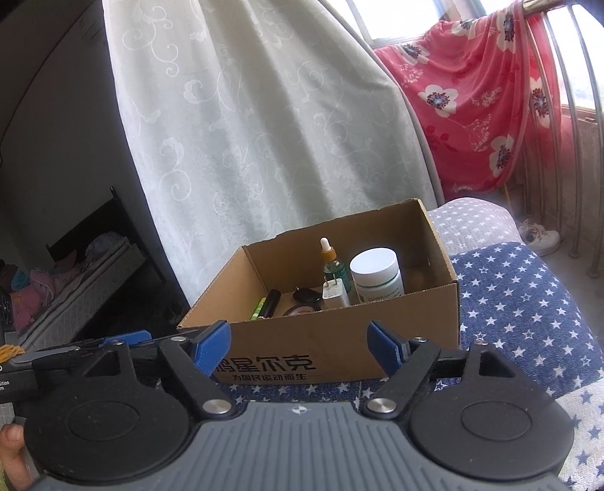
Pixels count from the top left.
- What is the true 3D distance from the dropper bottle at 330,260 to the star-patterned blue cushion at 529,302? Report lengths in meters. Answer in JSON.
- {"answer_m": 0.287}
- What's the range from the camera to the white shoe at 540,237? Report lengths in meters. Answer in JSON.
- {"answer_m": 0.844}
- If you measured from the camera, would point 272,394 or the dropper bottle at 330,260 be closer? Answer in JSON.
- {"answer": "point 272,394"}
- Assess if the cardboard box at 339,340 is at a larger distance from the camera than the white plug at 335,292. Answer in JSON.
- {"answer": false}
- how far the white-lidded jar at 377,275 from the cardboard box at 339,340
Report lengths in meters. Answer in JSON.
- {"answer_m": 0.073}
- Is the gap between the camera and the star-patterned blue cushion at 529,302 smaller than 0.16 meters? Answer in JSON.
- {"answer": false}
- How far away does the white-lidded jar at 377,275 sit from the point where this was shot? Report lengths in meters. Answer in JSON.
- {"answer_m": 0.271}
- What's the camera's distance to point 116,241? Report lengths in meters. Answer in JSON.
- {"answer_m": 1.973}
